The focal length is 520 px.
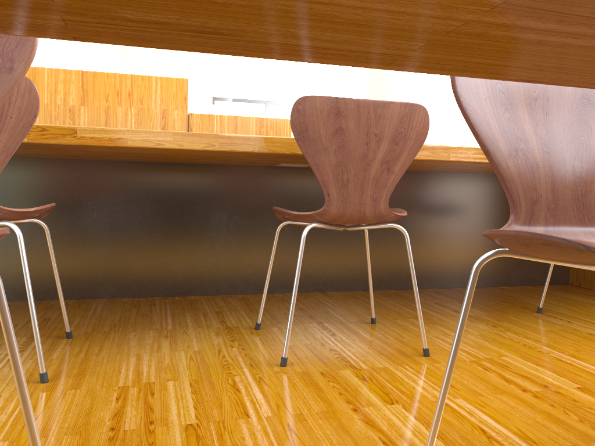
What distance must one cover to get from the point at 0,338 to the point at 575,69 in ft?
5.25

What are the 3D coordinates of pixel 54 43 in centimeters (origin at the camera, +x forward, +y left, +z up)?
(452, 213, 157)

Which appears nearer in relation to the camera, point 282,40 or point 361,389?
point 282,40

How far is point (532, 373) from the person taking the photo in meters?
1.31

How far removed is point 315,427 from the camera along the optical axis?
98 centimetres

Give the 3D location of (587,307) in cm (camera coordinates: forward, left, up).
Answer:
(213, -119, -35)

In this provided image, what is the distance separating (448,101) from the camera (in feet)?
19.0

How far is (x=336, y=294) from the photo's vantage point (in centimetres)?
229

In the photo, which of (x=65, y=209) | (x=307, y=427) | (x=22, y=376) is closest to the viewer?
(x=22, y=376)

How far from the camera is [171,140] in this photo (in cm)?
141

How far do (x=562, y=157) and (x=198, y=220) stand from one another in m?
1.57

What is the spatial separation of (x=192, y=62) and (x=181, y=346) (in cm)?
586

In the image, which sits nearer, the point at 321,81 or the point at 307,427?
the point at 307,427

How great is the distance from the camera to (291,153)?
150 cm

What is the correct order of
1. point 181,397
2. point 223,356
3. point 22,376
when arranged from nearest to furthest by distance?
point 22,376 < point 181,397 < point 223,356

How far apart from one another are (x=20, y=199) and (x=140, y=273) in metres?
0.53

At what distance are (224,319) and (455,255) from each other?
4.10 feet

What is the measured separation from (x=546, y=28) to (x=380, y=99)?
249 cm

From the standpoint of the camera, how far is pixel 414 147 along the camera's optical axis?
1400 millimetres

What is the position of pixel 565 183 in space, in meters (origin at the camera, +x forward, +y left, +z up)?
(0.84, -0.44, 0.07)

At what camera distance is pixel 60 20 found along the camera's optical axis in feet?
1.14

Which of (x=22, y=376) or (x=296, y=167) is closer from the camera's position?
(x=22, y=376)

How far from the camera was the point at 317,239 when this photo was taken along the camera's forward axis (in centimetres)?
230
